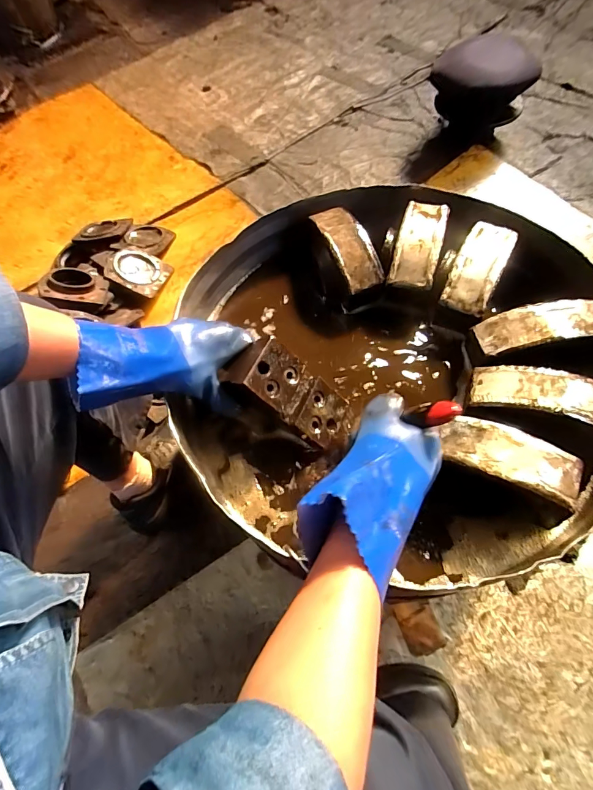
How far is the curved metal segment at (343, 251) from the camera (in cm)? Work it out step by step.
Endpoints: (329, 209), (371, 288)
Physical span ≈ 13.2 cm
Apparent span = √((371 − 329)² + (288 − 209)²) = 89 px
Focal length ≈ 400 px
Depth = focal length × physical span ÷ apparent span = 400 × 13.2 ÷ 89 = 59.3 cm
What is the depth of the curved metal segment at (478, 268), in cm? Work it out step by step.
Endpoints: (497, 226), (458, 311)
Physical span ≈ 12.8 cm
Apparent span = √((497 − 458)² + (311 − 226)²) = 94 px
Depth = focal length × physical span ÷ apparent span = 400 × 12.8 ÷ 94 = 54.5 cm
